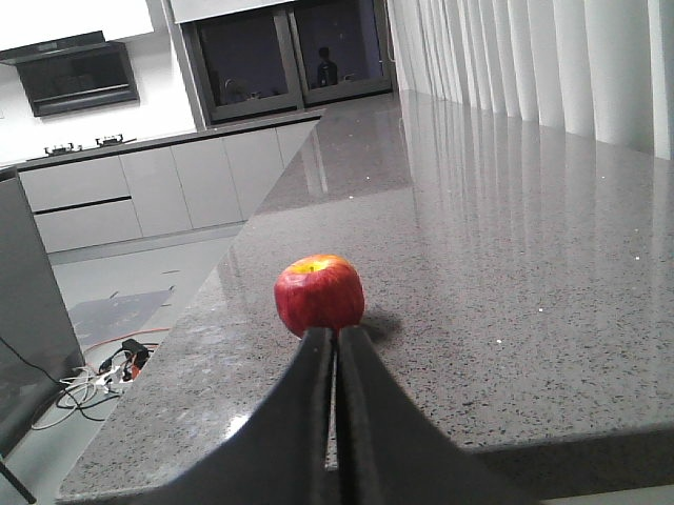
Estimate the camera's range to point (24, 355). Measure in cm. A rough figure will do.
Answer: ~204 cm.
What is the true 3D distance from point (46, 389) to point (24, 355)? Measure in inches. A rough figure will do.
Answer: ~8 in.
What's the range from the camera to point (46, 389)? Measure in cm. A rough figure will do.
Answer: ~214 cm.
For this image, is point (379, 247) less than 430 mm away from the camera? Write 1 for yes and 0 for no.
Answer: 0
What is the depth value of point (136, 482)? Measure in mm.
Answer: ~304 mm.
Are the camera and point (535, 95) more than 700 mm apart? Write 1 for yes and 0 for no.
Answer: 1
